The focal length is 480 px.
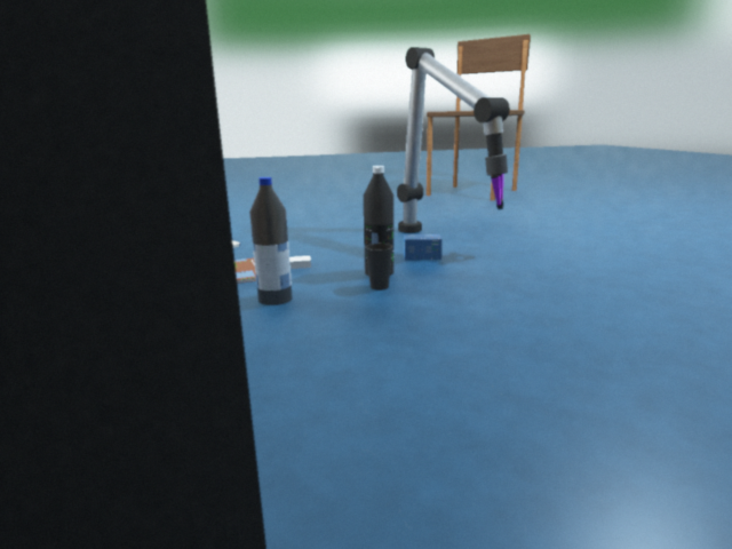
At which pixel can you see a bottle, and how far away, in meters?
(270, 246), 1.157 meters

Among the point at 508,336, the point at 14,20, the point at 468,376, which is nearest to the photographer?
the point at 14,20

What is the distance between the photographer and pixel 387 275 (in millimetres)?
1284

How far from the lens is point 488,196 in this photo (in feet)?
8.920

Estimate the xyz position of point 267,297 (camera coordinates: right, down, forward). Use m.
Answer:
(-0.247, 0.059, 1.200)

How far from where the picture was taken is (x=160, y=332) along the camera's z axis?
0.214 metres

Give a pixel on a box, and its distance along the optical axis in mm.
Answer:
[422, 246], 1541 mm

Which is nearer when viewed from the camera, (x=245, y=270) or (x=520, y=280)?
(x=520, y=280)

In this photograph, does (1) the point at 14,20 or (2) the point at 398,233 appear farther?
(2) the point at 398,233

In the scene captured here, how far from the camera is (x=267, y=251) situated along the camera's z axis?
1160mm

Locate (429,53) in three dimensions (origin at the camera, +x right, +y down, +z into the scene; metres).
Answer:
(0.223, -0.776, 1.686)

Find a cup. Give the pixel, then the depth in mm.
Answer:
[379, 264], 1263 mm

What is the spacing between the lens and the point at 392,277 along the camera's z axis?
4.577ft

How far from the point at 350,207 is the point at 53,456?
2.316 metres

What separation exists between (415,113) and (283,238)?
0.861m

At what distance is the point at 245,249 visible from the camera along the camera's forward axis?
1717 millimetres

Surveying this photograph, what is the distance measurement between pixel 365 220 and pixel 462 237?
1.939 ft

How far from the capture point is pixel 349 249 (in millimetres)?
1689

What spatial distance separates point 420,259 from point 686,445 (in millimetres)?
967

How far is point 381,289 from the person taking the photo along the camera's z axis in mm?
1293
